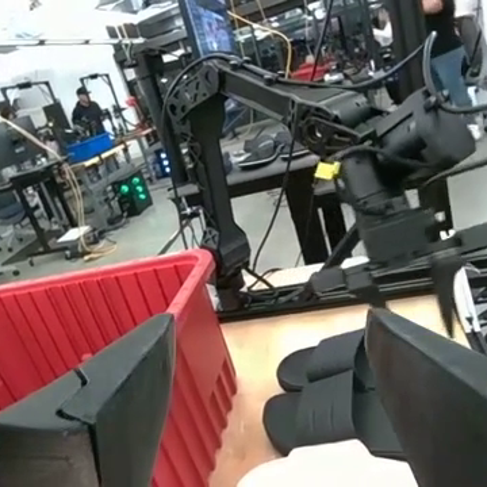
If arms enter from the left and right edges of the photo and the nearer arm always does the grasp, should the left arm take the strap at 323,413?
No.
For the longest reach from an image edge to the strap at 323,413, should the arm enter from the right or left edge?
Left.
